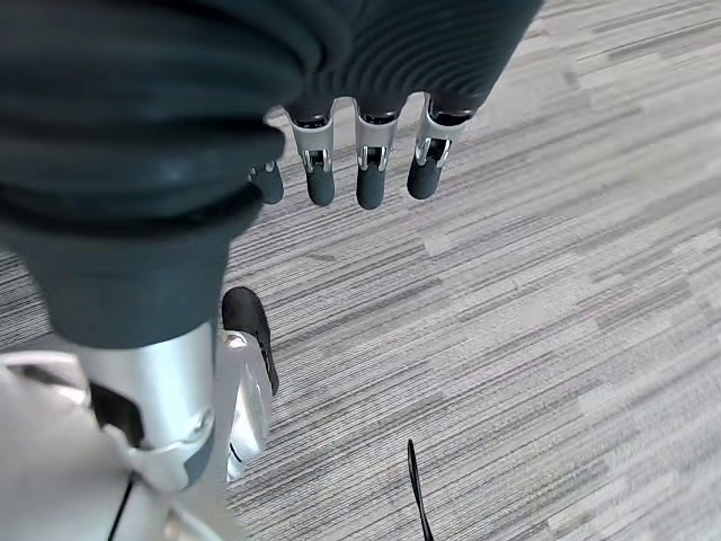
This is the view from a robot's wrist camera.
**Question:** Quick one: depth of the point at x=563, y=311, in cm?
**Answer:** 60.9cm

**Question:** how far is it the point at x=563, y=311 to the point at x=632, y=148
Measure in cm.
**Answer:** 34.2cm

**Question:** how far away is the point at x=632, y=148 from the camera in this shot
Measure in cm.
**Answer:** 65.8cm

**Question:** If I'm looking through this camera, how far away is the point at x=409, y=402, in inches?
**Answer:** 22.6in

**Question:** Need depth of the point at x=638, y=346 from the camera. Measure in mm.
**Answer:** 607mm

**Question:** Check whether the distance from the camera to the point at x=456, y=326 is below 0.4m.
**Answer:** no

